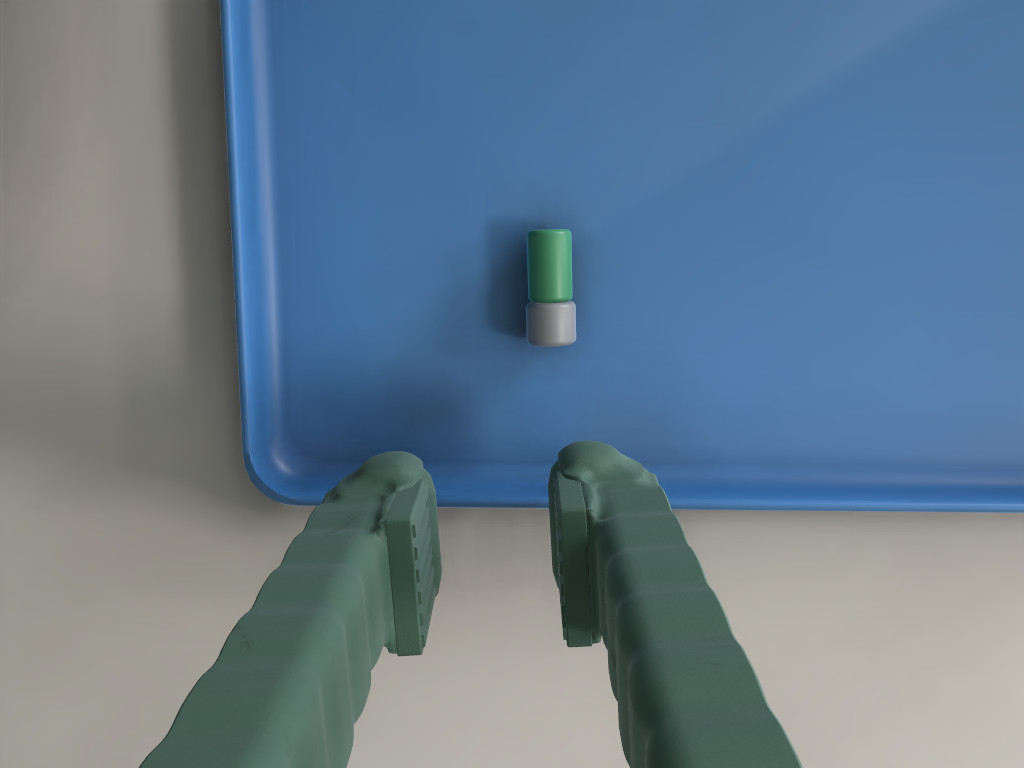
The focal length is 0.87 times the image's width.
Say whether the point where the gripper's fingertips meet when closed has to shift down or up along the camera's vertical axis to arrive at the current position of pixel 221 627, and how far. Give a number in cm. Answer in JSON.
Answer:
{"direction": "down", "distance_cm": 4.0}

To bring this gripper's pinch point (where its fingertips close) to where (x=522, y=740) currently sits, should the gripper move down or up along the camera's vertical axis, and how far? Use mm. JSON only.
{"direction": "down", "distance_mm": 77}

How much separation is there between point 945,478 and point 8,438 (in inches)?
11.15

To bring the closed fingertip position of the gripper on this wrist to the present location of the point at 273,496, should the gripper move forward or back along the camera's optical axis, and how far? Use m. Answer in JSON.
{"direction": "forward", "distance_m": 0.024}

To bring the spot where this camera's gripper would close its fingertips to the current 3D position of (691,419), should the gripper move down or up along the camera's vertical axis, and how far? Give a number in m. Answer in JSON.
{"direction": "up", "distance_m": 0.027}

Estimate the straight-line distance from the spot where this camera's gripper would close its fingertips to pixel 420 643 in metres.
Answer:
0.04

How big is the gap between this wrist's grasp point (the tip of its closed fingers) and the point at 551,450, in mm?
45

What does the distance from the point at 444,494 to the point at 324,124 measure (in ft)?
0.36

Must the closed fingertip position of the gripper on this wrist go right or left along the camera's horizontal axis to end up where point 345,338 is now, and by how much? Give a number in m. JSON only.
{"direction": "left", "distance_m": 0.044}

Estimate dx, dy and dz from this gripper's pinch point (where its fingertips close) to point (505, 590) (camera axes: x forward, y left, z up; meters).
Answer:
(0.050, -0.003, -0.027)

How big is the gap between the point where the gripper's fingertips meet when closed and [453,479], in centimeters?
4.1

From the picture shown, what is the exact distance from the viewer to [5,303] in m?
0.27

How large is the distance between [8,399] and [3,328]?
0.85 inches

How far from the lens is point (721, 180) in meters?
0.25

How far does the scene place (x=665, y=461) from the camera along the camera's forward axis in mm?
269

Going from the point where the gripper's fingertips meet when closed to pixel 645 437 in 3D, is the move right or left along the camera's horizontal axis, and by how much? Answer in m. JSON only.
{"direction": "right", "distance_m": 0.044}

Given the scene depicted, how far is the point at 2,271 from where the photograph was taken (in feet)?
0.87

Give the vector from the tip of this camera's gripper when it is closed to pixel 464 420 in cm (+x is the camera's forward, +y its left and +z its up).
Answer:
(3.7, 1.0, 2.7)

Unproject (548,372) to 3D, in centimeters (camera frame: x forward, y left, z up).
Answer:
(26.5, -1.1, 0.3)

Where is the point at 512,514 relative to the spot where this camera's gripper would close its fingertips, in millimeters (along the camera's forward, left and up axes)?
(45, -5, -3)
